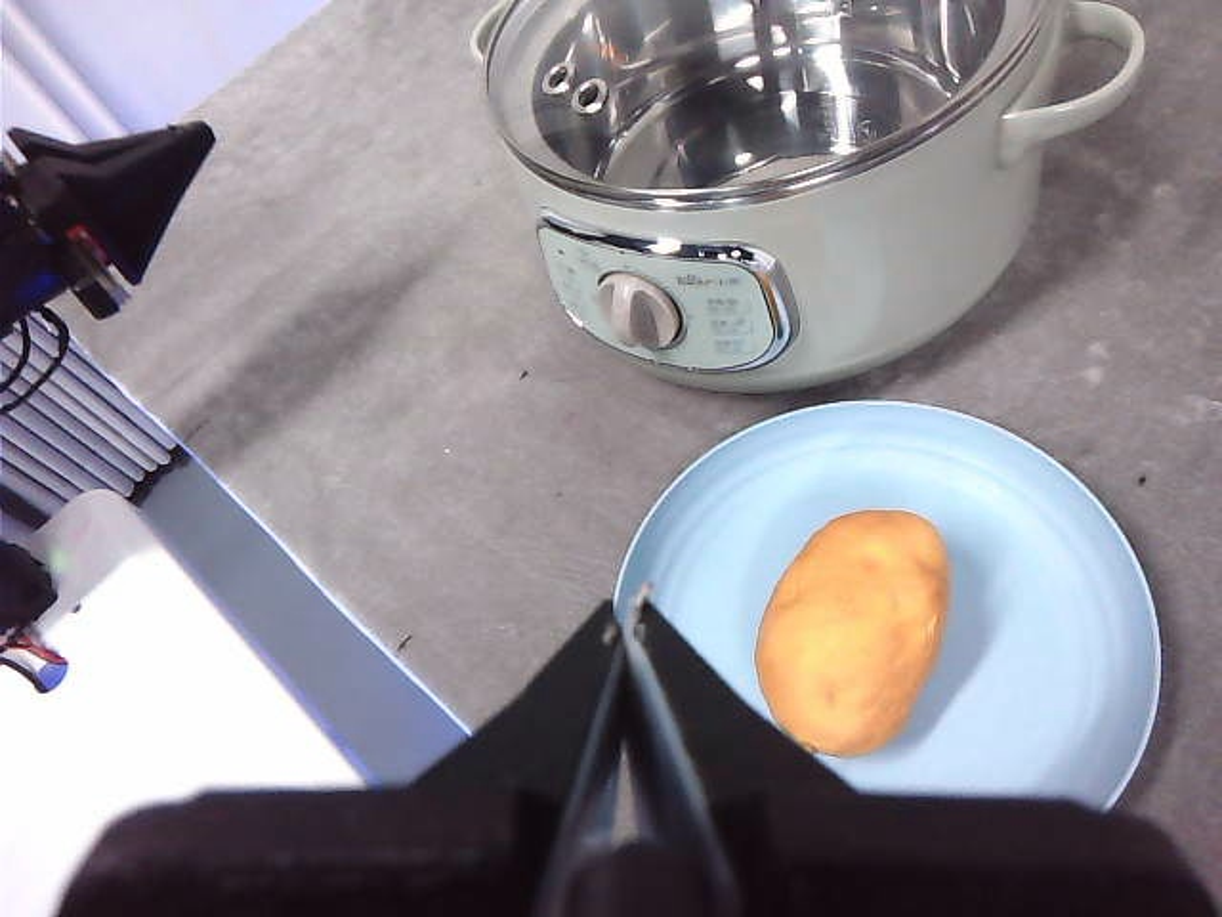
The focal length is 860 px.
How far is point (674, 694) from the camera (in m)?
0.098
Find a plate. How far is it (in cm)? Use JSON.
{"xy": [1037, 705], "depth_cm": 31.8}
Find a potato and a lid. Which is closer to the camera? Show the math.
Potato: at (854, 619), depth ≈ 29.1 cm
Lid: at (646, 104), depth ≈ 45.2 cm
Comparison: 29.1 < 45.2
Closer to the camera: potato
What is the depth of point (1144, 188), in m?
0.431
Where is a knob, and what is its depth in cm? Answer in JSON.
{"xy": [646, 319], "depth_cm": 36.2}
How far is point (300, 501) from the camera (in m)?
0.471
